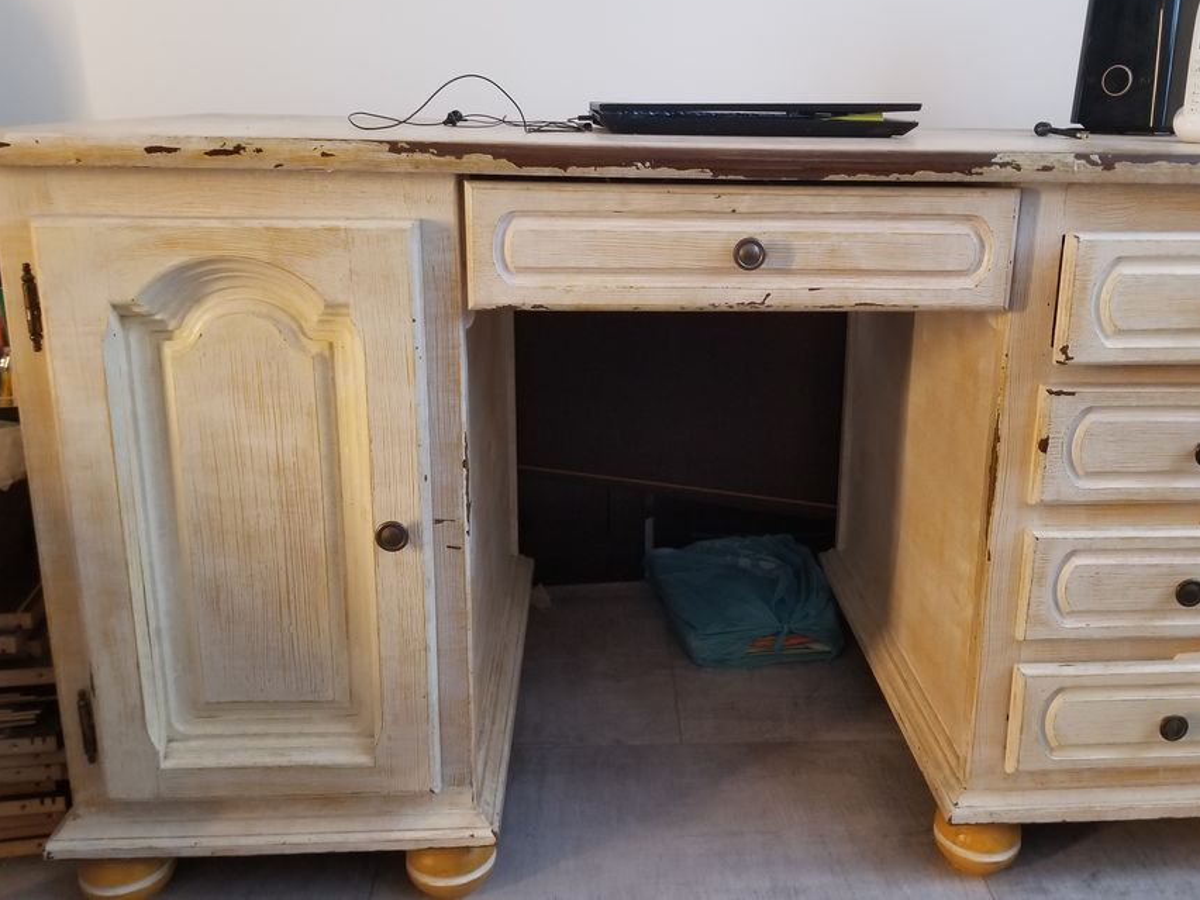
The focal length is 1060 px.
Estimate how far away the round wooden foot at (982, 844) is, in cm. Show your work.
Edge pixels: (932, 835), (1020, 849)
Actual size: about 9.4 cm
Size in the image = sqrt((1020 - 932)^2 + (849 - 835)^2) = 89 px
Distance from the camera = focal length * actual size / size in the image = 1060 * 9.4 / 89 = 112.0 cm
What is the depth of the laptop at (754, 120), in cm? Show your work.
Edge pixels: (590, 120), (917, 120)
Actual size: about 35.3 cm
Size in the image = 917 - 590 = 327 px
Distance from the camera = focal length * actual size / size in the image = 1060 * 35.3 / 327 = 114.4 cm
